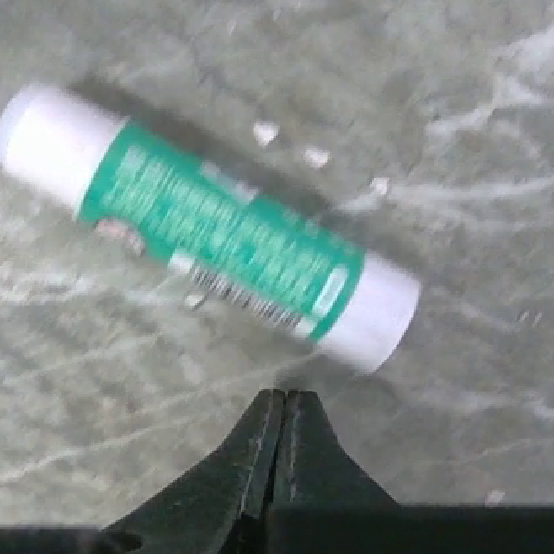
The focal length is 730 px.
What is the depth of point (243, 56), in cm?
13.3
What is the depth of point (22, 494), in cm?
15.7
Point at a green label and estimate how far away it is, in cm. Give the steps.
Location: (186, 214)
Edge pixels: (100, 169), (348, 302)
Size in the image = √((348 - 100)² + (302 - 169)²) = 281 px
Real size ≈ 4.7 cm
Distance = focal length × real size / size in the image = 730 × 4.7 / 281 = 12.2 cm
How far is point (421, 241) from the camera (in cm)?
14.5
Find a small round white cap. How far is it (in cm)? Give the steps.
Location: (58, 130)
Edge pixels: (28, 182), (75, 96)
Size in the image = √((75 - 28)² + (182 - 96)²) = 98 px
Real size ≈ 1.7 cm
Distance = focal length × real size / size in the image = 730 × 1.7 / 98 = 12.7 cm
